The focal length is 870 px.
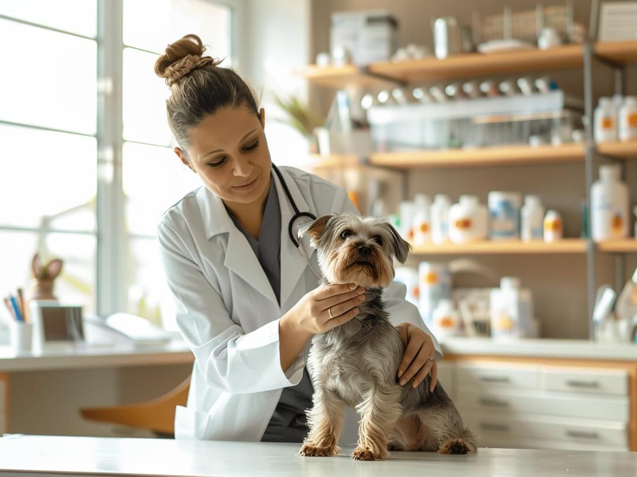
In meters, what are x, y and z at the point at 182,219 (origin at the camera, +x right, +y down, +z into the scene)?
(-0.29, -0.04, 1.83)

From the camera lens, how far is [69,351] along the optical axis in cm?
307

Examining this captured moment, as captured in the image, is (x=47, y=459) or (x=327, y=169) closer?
(x=47, y=459)

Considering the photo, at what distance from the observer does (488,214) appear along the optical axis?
4.07 m

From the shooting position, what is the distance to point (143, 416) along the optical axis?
3079mm

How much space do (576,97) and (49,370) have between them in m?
2.63

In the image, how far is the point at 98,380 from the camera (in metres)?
3.64

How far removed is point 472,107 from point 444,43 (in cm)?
35

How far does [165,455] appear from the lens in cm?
143

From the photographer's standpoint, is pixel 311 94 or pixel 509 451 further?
pixel 311 94

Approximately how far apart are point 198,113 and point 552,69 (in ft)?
9.43

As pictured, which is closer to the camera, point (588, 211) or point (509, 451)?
point (509, 451)

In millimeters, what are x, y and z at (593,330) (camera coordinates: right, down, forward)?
(1161, 390, 3697)

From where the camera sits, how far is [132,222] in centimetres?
412

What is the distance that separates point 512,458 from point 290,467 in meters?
0.38

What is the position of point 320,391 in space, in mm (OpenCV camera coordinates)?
(3, 254, 1431)

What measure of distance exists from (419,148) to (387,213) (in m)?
0.48

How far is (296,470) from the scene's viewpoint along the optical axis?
1284 millimetres

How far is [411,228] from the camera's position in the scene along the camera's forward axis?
13.8ft

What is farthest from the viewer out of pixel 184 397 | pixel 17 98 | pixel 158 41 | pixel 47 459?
pixel 158 41

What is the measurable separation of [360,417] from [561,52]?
277 cm

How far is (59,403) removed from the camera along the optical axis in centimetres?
347

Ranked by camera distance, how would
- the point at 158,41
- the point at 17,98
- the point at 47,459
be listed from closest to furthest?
the point at 47,459 < the point at 17,98 < the point at 158,41
